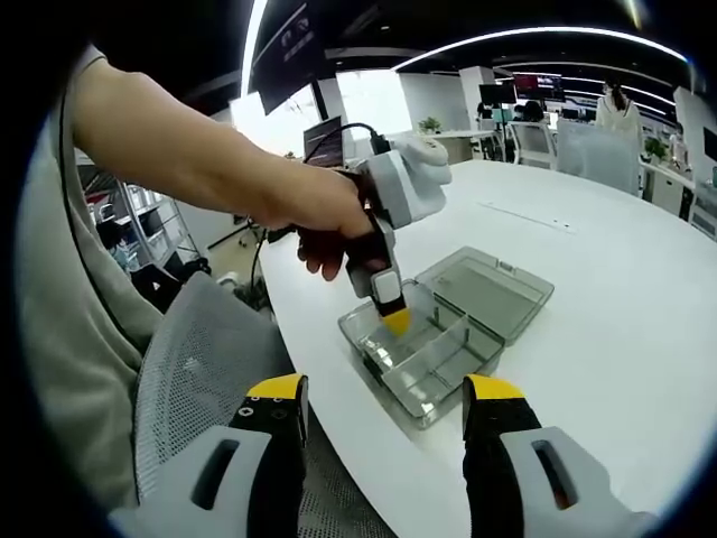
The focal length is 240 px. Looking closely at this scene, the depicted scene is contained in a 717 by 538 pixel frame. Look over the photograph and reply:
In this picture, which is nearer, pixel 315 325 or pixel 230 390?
pixel 230 390

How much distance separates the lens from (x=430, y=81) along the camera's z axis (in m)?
4.224

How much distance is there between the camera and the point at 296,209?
0.532 ft

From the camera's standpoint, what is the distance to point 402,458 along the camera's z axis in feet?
0.553

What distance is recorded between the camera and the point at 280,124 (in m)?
3.345

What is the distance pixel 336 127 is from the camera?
0.820 metres

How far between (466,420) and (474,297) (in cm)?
22.6

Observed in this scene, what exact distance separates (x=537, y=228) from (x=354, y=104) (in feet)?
16.144

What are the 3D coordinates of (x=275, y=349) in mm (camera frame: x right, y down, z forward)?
(-160, 121, 331)

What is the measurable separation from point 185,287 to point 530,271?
0.529 meters

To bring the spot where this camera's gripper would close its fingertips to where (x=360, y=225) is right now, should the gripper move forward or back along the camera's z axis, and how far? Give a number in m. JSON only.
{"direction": "forward", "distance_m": 0.054}

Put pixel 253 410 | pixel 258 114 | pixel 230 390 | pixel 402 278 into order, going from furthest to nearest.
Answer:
pixel 258 114 > pixel 402 278 > pixel 230 390 > pixel 253 410

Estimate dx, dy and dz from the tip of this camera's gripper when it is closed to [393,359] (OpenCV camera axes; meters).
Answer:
(0.009, 0.050, 0.143)

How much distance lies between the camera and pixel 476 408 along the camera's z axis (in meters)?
0.076

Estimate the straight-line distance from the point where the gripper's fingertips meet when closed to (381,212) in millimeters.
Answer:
120

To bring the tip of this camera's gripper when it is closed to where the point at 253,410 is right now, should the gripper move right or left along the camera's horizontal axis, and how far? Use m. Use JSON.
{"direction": "left", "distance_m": 0.059}

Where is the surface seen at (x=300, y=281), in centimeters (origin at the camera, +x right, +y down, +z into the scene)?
(-15.8, 2.1, 47.2)

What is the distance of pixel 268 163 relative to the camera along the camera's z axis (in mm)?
146

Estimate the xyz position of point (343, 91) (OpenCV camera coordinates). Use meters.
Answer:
(-0.687, -3.664, 3.721)

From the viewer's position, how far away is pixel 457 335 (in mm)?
240

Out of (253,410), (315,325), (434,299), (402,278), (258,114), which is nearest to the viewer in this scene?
(253,410)

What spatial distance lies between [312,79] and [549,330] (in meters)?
1.013

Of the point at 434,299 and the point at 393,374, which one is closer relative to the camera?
the point at 393,374

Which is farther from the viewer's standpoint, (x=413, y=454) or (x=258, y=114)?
(x=258, y=114)

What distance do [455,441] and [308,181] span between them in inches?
10.12

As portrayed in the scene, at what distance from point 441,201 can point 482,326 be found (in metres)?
0.134

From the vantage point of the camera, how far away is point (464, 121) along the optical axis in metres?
5.024
